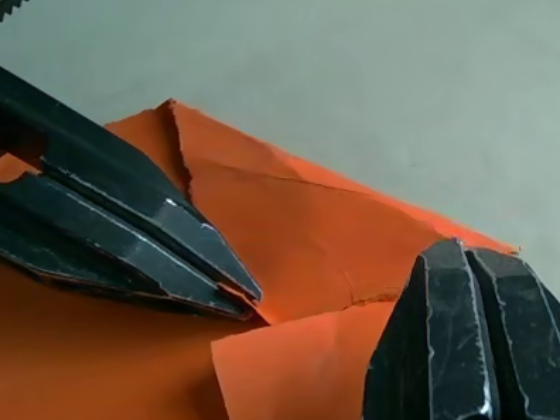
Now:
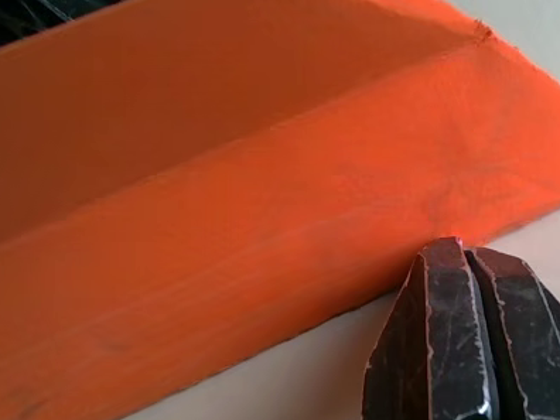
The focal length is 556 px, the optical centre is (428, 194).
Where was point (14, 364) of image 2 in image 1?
out of view
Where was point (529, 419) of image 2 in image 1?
on the gripper
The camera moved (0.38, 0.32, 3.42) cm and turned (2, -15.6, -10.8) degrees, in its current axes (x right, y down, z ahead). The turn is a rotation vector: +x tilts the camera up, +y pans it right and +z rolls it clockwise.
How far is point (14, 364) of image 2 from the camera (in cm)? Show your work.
In image 1: out of view, so can't triangulate
Estimated depth ≈ 8.9 cm
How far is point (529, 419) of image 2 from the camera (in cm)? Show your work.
In image 1: it moves with the camera, so can't triangulate
Estimated depth ≈ 5.8 cm
